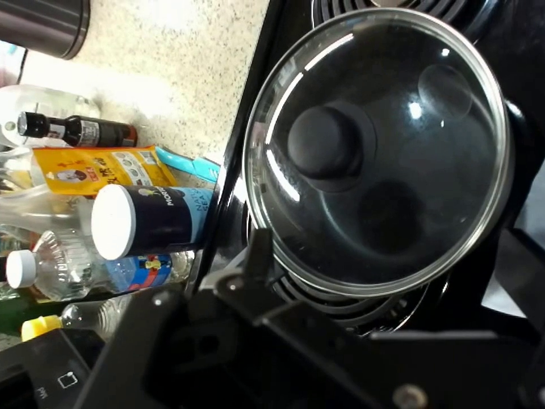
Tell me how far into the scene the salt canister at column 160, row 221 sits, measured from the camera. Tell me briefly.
The salt canister at column 160, row 221 sits 19.3 in from the camera.
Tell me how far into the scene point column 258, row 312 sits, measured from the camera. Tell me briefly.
Point column 258, row 312 sits 4.0 in from the camera.
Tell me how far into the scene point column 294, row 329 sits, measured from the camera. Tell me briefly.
Point column 294, row 329 sits 3.5 in from the camera.
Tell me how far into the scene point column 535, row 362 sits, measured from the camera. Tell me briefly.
Point column 535, row 362 sits 3.0 in from the camera.
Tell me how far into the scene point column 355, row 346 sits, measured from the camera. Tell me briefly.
Point column 355, row 346 sits 3.3 in from the camera.
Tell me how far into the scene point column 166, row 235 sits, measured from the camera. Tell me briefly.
Point column 166, row 235 sits 19.8 in from the camera.
